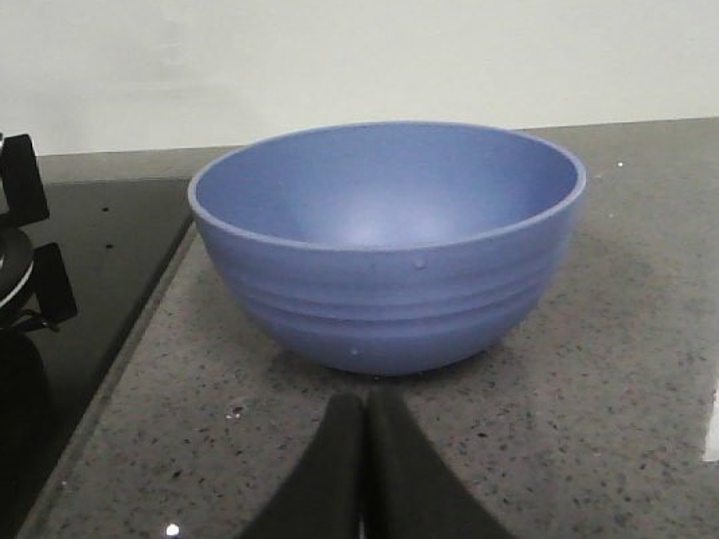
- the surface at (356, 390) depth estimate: 0.252m
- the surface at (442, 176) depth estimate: 0.326m
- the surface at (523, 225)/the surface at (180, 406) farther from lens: The surface at (180, 406)
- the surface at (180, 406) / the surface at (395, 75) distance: 0.402m
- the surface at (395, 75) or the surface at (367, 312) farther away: The surface at (395, 75)
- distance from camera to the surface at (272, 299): 0.214m
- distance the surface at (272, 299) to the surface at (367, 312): 0.033m
